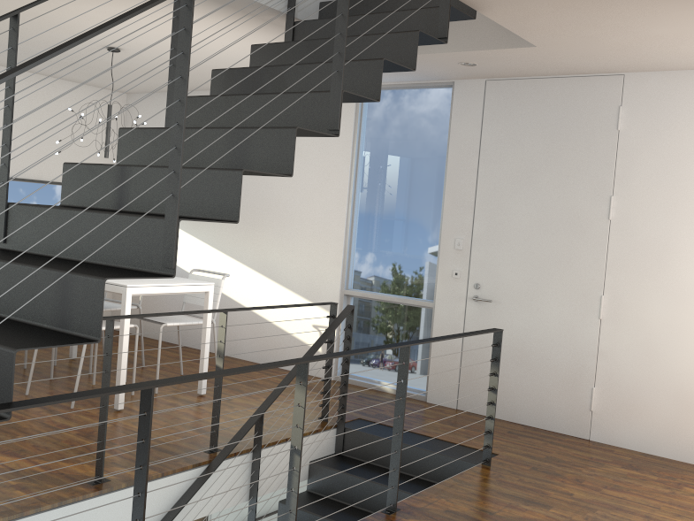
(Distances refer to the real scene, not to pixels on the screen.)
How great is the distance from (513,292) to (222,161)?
2.75 m

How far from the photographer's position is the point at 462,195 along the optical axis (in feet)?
17.2

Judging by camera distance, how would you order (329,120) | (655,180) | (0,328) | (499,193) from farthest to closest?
(499,193) → (655,180) → (329,120) → (0,328)

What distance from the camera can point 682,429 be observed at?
14.6 feet

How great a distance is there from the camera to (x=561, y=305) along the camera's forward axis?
191 inches

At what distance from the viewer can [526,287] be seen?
196 inches

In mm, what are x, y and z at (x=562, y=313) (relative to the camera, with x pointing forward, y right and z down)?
(4851, 1325, 325)

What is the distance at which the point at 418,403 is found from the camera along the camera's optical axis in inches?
210

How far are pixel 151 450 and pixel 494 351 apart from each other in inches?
70.2

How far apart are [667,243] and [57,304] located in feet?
11.6

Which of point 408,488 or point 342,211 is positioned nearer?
point 408,488

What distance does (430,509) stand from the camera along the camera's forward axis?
3.37 m

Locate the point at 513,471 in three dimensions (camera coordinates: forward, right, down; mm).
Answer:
(4010, 843, 1067)

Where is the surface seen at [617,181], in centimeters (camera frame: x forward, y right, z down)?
(467, 160, -47)

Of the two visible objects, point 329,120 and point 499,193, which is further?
point 499,193

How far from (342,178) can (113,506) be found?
3149mm

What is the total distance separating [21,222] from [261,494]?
208cm

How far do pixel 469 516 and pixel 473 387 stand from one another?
6.25 feet

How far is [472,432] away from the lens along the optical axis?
15.4 feet

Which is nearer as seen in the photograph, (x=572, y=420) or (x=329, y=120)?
(x=329, y=120)

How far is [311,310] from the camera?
5.97 metres

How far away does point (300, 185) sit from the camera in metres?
6.04

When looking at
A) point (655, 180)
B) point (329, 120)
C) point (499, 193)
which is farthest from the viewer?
point (499, 193)
